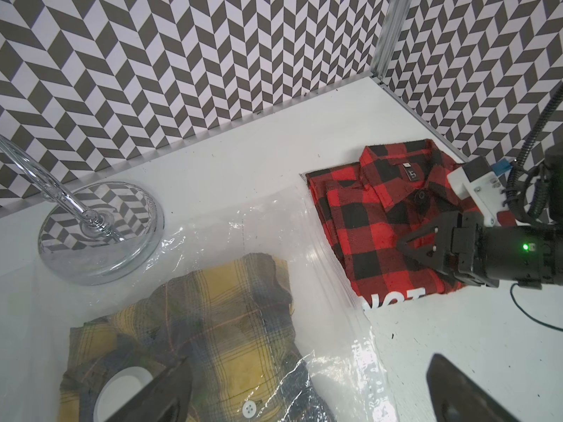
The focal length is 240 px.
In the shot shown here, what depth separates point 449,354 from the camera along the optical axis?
0.976 ft

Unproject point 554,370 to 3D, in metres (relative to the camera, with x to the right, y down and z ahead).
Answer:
(0.371, 0.202, 0.297)

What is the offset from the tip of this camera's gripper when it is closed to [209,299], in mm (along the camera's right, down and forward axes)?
(-81, 36, 161)

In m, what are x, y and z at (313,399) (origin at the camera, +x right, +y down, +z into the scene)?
(0.033, 0.185, 0.239)

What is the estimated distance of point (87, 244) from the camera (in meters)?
0.324

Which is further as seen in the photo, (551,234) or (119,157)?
(119,157)

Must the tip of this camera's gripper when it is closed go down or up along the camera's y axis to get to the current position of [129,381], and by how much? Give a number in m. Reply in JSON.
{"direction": "down", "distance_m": 0.095}

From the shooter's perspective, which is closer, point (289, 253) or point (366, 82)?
point (289, 253)

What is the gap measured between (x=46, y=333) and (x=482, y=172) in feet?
1.828

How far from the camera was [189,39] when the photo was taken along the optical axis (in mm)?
351

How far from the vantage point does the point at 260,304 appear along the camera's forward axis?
24.1cm

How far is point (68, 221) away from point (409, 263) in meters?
0.483

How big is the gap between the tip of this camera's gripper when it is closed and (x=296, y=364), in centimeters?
17.1

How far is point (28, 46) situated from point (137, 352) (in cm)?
33.4

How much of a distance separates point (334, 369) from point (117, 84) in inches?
17.93

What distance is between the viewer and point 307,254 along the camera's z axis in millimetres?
353

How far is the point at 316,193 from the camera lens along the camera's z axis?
0.399m

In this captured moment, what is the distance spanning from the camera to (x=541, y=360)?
0.989 ft

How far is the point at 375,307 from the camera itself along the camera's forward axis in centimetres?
31.4

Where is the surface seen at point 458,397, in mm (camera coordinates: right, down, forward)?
(53, 52, 66)

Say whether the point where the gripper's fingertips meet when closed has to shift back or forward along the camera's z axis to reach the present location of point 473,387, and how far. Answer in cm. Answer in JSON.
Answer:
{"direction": "back", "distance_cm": 2.6}

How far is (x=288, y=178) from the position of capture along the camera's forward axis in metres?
0.418

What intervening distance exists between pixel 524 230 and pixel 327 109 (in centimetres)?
38.9

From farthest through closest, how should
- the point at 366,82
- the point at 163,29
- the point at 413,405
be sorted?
the point at 366,82 > the point at 163,29 > the point at 413,405

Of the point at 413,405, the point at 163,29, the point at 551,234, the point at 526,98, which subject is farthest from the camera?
the point at 526,98

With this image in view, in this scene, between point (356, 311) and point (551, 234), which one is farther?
point (356, 311)

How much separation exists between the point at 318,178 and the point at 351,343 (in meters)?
0.245
